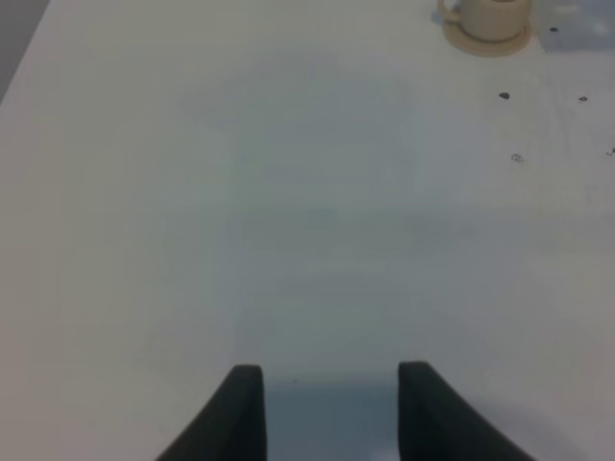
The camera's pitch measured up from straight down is 32°.
